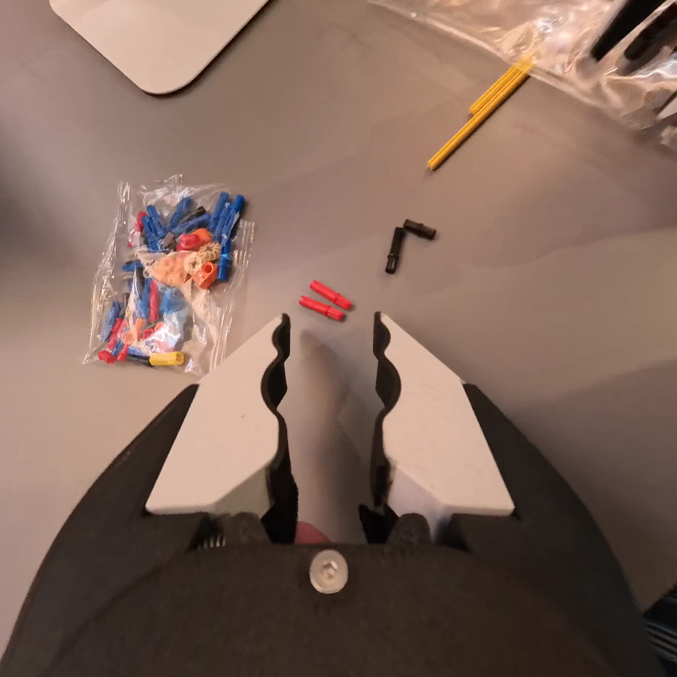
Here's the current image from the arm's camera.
1. distance from camera to the grey table at (526, 340)? Report lengths in centimeters. Digits only.
15
2. What's the distance from my viewpoint to the yellow axles at (482, 111)? Report lengths in centimeters. Digits only.
17
3. Would you say pixel (138, 551) is behind pixel (1, 259), depth-wise, from the camera's view?
No.
4. Give the 3D distance separating the grey table at (526, 340) and the yellow axles at (482, 111). Report lengths in centimeters. Digits only.
12
5. Is pixel (481, 120) less than 7 cm from the camera?
No.
6. How far is pixel (310, 360) from where the picture was taken? Report lengths in centimeters. Digits only.
16
7. Determine the distance from pixel (310, 360) to pixel (481, 120). Report lengths in centimeters. Digits only.
15
